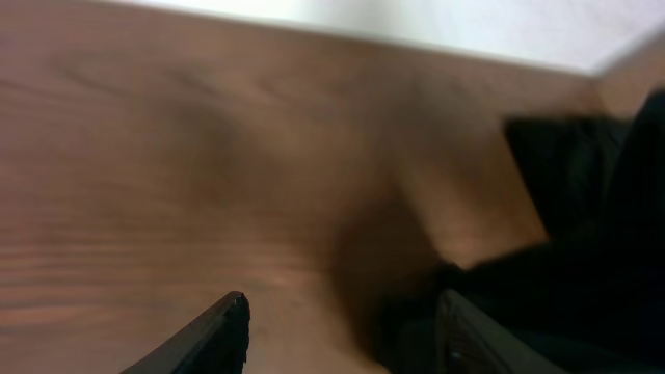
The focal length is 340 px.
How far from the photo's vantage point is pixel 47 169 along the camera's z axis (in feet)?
0.95

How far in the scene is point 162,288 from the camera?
0.29 meters

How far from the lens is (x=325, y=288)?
1.129ft

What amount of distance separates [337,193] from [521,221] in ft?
0.97

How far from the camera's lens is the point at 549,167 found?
1.654 feet

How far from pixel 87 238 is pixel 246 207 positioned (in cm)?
13.6

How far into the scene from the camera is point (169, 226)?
12.17 inches

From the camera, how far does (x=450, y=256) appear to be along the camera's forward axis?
42.4 centimetres

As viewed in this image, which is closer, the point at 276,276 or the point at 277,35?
the point at 276,276

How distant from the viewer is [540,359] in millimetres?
58

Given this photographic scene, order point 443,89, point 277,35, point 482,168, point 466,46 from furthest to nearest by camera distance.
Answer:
1. point 466,46
2. point 443,89
3. point 482,168
4. point 277,35

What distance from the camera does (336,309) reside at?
34.0cm

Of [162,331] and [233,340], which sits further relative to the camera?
[162,331]

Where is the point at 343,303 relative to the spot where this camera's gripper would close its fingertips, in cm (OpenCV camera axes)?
(0.9, 8.5, 25.0)

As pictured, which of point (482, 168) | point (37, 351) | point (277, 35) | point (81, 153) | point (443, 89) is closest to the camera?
point (37, 351)

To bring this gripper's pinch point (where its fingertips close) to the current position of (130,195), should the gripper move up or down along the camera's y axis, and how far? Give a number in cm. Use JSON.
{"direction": "up", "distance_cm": 2.6}

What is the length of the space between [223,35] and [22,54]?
0.650ft

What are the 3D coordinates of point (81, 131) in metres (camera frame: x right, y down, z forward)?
(-0.237, -0.052, 0.311)

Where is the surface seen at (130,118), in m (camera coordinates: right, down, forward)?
(-0.204, -0.069, 0.334)

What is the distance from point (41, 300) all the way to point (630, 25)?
0.99 meters

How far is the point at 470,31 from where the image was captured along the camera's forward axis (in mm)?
572

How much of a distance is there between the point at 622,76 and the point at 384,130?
0.65 metres

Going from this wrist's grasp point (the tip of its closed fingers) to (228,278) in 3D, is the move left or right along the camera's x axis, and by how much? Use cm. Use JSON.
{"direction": "left", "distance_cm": 9.8}

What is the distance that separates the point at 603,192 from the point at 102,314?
60.2cm

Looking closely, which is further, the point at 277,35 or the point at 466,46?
the point at 466,46

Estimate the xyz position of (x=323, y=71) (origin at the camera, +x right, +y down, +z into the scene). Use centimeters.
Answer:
(-1.6, -16.0, 46.3)

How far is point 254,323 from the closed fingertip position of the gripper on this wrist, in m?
0.24
